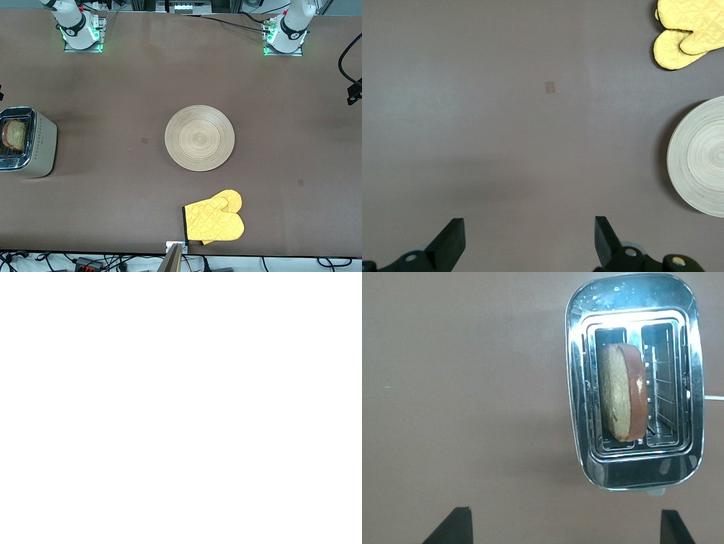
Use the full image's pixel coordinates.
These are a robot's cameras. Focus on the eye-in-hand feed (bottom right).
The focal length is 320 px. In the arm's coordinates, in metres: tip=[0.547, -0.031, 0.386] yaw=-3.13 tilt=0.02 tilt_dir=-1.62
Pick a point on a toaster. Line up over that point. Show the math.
Toaster: pixel (642, 470)
Going straight down, the gripper lands at: (579, 435)
Error right in the picture: about 0.073 m
Error up in the picture: about -0.043 m
Picture right, in the arm's axes = (cos(yaw), sin(yaw)) = (cos(-3.13), sin(-3.13)) = (-1.000, -0.012)
Picture up, in the arm's axes = (-sin(yaw), cos(yaw)) = (0.012, -1.000)
Move = error right * picture right + error up * picture up = 0.073 * (-1.000, -0.012) + (-0.043) * (0.012, -1.000) = (-0.074, 0.042) m
New position = tip + move = (0.547, -0.031) + (-0.074, 0.042) = (0.473, 0.011) m
Length of the move = sqrt((-0.074)^2 + 0.042^2) = 0.085 m
Already lined up (within 0.02 m)? 0.085 >= 0.02, so no
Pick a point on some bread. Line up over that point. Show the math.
Bread: pixel (622, 390)
Going straight down, the gripper lands at: (579, 435)
Error right in the picture: about 0.047 m
Error up in the picture: about 0.052 m
Picture right, in the arm's axes = (cos(yaw), sin(yaw)) = (cos(-3.13), sin(-3.13)) = (-1.000, -0.012)
Picture up, in the arm's axes = (-sin(yaw), cos(yaw)) = (0.012, -1.000)
Move = error right * picture right + error up * picture up = 0.047 * (-1.000, -0.012) + 0.052 * (0.012, -1.000) = (-0.046, -0.053) m
New position = tip + move = (0.547, -0.031) + (-0.046, -0.053) = (0.501, -0.084) m
Length of the move = sqrt((-0.046)^2 + (-0.053)^2) = 0.070 m
Already lined up (within 0.02 m)? 0.070 >= 0.02, so no
